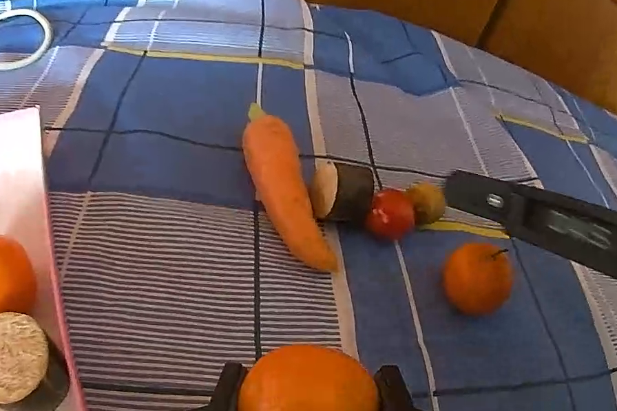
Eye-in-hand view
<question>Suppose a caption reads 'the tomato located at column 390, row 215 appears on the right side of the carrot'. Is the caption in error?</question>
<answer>no</answer>
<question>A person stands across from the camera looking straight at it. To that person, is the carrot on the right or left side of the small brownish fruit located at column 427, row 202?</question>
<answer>right</answer>
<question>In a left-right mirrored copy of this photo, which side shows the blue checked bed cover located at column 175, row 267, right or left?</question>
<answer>right</answer>
